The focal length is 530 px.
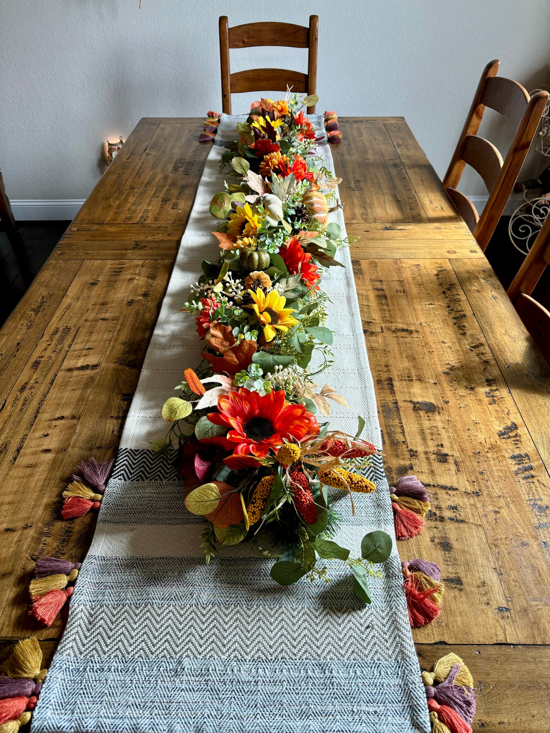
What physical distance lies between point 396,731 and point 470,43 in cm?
273

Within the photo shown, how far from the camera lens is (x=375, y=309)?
3.52 feet

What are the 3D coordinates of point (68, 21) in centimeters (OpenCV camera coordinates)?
(-91, -153, 234)

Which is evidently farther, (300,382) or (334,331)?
(334,331)

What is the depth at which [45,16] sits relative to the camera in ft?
7.61

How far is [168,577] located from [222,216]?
79cm

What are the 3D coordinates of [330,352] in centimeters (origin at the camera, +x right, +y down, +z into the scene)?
(10, -2, 95)

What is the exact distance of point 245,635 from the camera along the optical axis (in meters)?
0.59

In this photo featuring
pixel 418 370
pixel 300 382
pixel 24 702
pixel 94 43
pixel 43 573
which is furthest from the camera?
pixel 94 43

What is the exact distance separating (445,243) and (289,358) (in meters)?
0.69

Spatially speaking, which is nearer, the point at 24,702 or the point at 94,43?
the point at 24,702

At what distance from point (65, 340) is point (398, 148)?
127cm

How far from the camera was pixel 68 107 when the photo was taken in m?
2.56

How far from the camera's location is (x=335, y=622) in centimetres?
60

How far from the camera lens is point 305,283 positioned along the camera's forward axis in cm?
97

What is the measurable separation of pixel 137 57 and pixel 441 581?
260 cm

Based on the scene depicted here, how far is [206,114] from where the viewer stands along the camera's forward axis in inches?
104

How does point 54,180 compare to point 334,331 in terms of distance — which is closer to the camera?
point 334,331

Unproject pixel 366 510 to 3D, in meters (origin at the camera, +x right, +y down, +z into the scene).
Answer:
(0.12, 0.19, 0.71)

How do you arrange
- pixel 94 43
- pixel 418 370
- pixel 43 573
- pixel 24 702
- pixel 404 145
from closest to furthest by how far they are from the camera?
pixel 24 702
pixel 43 573
pixel 418 370
pixel 404 145
pixel 94 43

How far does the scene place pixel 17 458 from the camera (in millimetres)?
785

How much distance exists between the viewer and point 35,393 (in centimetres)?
89

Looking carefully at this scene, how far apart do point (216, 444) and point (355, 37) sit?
236cm
